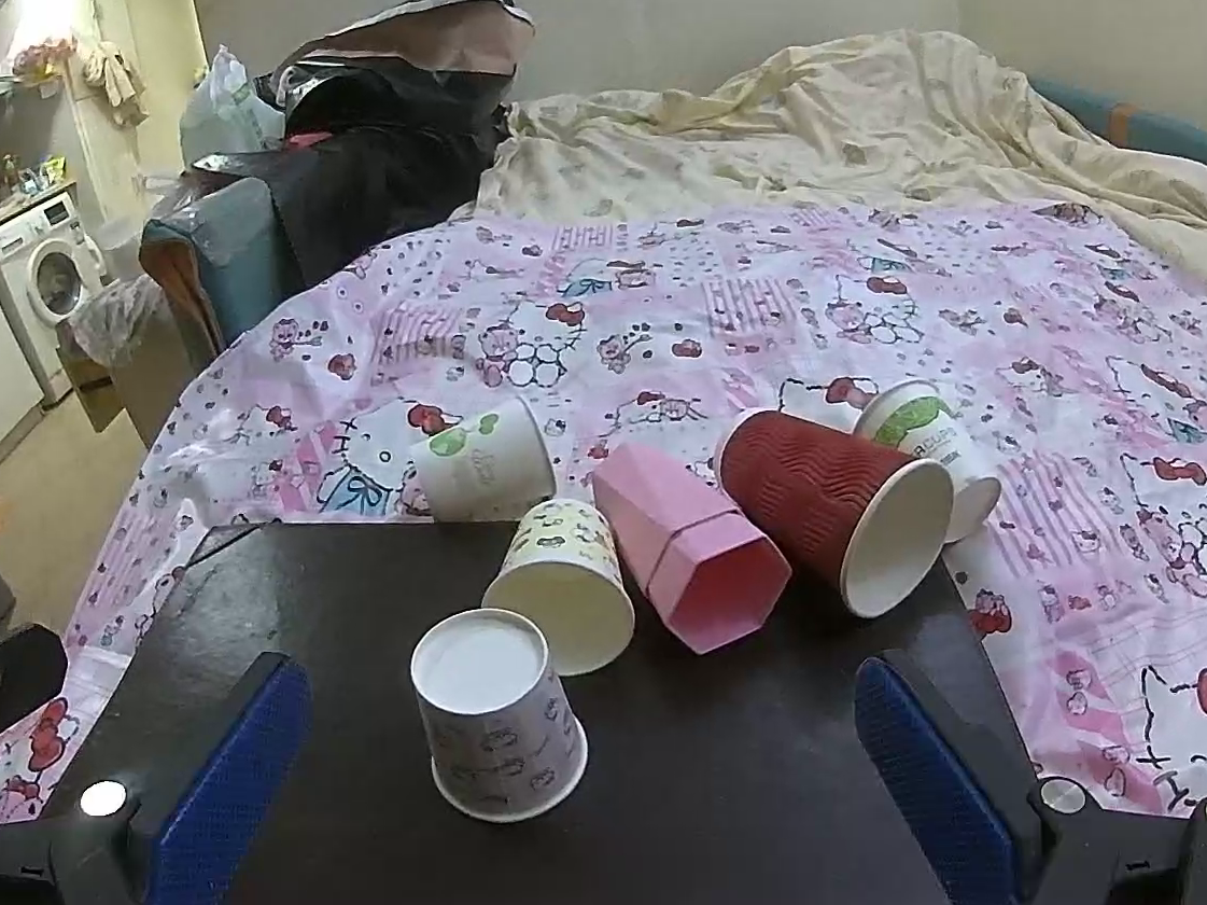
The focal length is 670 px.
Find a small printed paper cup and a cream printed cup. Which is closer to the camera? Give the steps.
Small printed paper cup: at (486, 469), depth ≈ 40.6 cm
Cream printed cup: at (509, 751), depth ≈ 23.5 cm
Comparison: 23.5 < 40.6
Closer: cream printed cup
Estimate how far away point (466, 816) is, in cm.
25.7
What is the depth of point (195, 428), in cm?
53.9
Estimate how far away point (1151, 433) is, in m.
0.373
